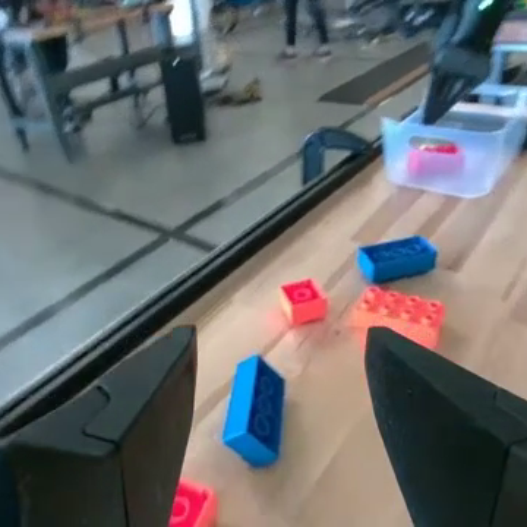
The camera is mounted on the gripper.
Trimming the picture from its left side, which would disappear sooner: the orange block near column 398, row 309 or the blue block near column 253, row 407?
the blue block
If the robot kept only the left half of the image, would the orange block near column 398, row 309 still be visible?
no
